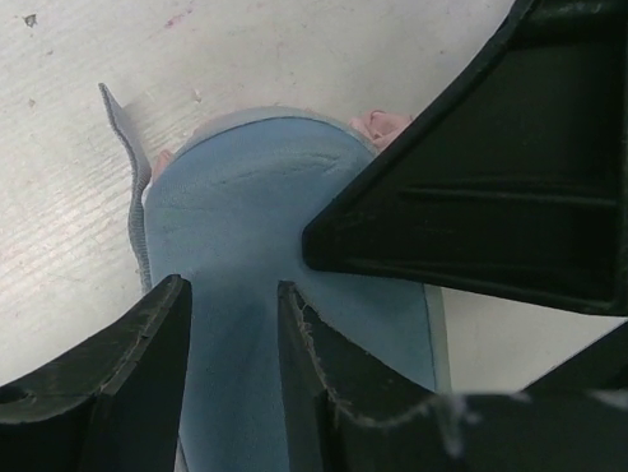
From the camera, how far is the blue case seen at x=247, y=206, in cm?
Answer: 15.8 cm
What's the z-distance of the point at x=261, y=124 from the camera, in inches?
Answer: 6.3 in
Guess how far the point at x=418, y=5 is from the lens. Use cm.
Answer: 22.0 cm
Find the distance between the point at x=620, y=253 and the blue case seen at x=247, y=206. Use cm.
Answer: 9.1 cm
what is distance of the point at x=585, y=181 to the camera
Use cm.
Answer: 12.6 cm
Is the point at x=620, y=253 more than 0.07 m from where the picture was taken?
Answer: Yep
